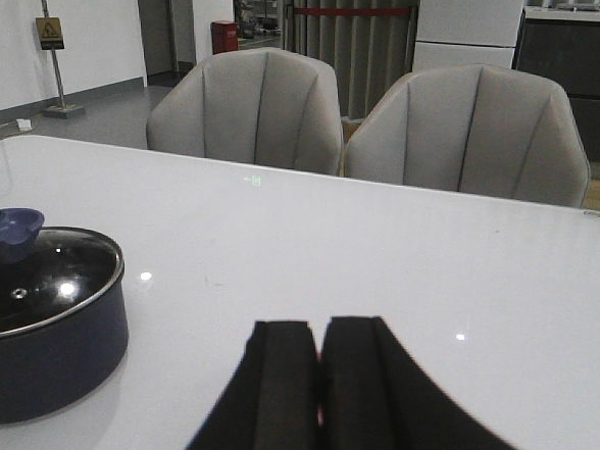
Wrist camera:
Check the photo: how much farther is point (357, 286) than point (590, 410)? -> around 16.5 cm
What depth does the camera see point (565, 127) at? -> around 95.1 cm
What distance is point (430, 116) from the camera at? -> around 109.9 cm
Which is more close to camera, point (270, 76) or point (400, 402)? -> point (400, 402)
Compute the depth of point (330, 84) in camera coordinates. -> around 115.7 cm
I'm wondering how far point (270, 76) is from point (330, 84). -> around 15.9 cm
